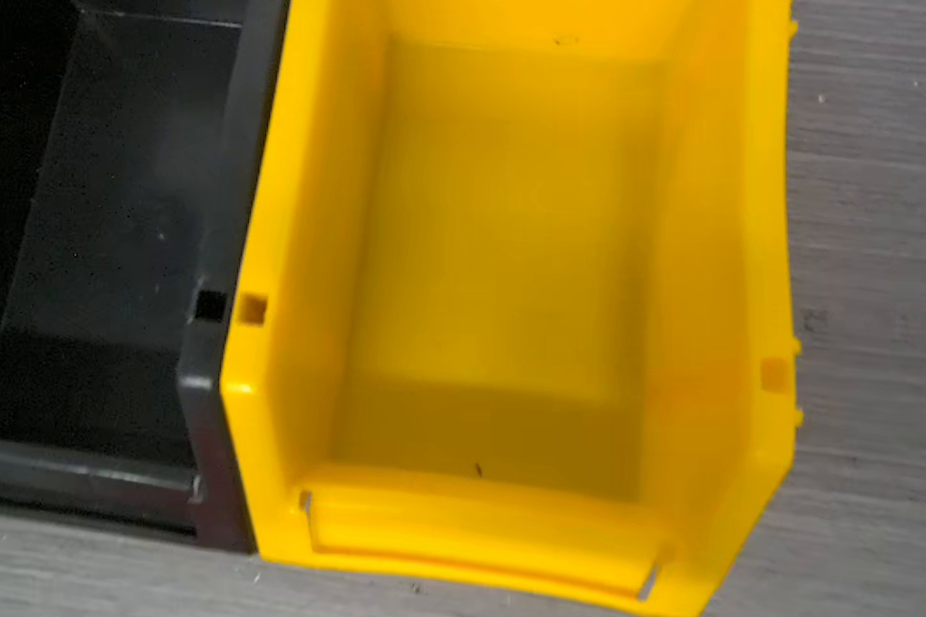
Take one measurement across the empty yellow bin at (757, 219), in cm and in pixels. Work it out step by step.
Actual span ≈ 11.9 cm
Opposite edges: (259, 169), (787, 248)
Span in the image = √((787 − 259)² + (248 − 169)²) = 534 px
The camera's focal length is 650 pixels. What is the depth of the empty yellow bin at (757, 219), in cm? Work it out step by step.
Depth = focal length × actual span / span in the image = 650 × 11.9 / 534 = 14.5 cm
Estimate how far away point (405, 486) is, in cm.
16.8
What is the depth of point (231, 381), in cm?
13.6
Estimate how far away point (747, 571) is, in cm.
20.2
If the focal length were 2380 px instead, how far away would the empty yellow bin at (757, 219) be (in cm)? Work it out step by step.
Depth = focal length × actual span / span in the image = 2380 × 11.9 / 534 = 53.0 cm
